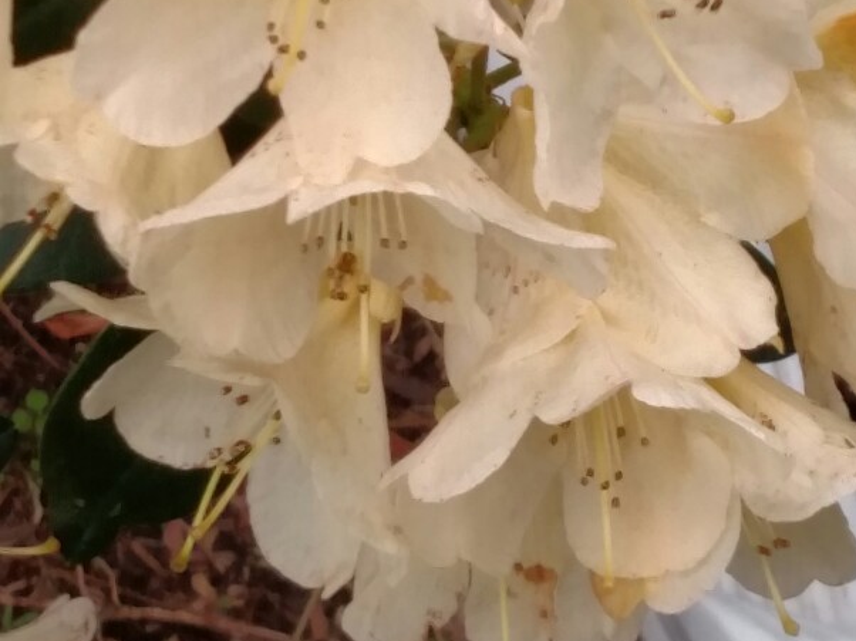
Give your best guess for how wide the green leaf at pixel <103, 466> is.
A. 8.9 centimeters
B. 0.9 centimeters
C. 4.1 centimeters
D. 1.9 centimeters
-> C. 4.1 centimeters
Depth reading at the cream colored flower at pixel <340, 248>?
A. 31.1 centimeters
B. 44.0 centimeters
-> A. 31.1 centimeters
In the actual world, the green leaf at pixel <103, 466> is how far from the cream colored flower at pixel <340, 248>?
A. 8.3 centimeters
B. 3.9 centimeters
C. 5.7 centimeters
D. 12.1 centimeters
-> D. 12.1 centimeters
